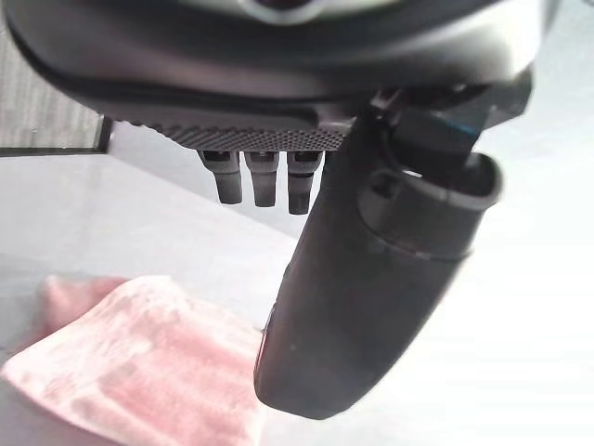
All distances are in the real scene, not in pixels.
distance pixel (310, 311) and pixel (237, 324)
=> 496 millimetres.
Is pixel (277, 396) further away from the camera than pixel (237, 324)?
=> Nope.
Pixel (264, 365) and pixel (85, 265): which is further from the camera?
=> Pixel (85, 265).
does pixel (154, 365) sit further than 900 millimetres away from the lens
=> Nope.
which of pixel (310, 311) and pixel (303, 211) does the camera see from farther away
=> Pixel (303, 211).
